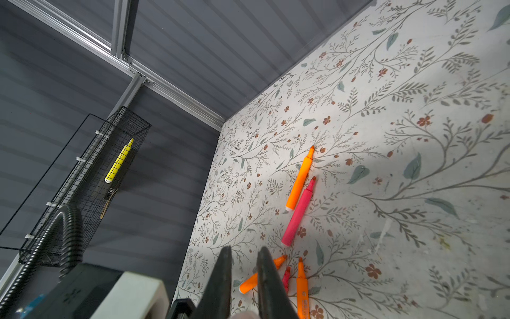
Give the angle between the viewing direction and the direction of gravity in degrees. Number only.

58

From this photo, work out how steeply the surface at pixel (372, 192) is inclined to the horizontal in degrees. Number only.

0

